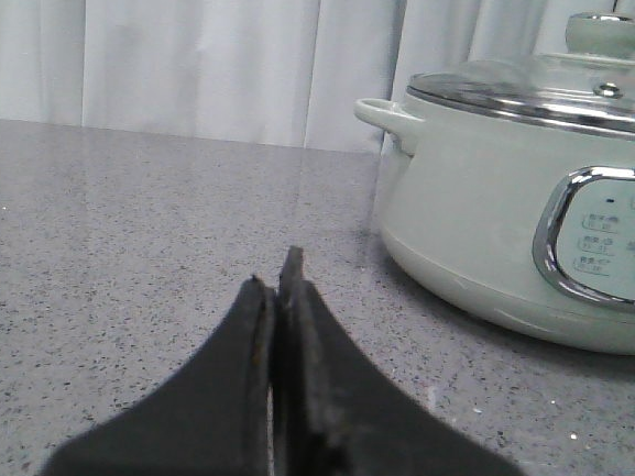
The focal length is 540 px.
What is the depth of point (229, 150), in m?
0.727
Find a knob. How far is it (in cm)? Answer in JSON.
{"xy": [601, 33], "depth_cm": 34.5}
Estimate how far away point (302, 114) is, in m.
0.773
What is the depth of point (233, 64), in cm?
74.6
